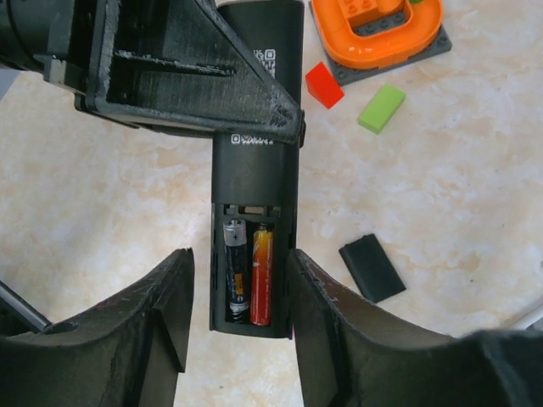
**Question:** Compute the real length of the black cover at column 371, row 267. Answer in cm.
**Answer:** approx. 6.1 cm

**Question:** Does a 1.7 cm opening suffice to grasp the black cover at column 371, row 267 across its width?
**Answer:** no

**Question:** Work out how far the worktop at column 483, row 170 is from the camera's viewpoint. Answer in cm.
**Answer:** approx. 35.9 cm

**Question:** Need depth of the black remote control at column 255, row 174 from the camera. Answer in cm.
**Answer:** approx. 16.0 cm

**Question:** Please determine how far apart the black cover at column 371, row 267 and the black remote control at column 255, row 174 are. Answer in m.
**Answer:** approx. 0.237 m

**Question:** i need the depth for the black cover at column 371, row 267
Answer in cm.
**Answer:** approx. 35.3 cm

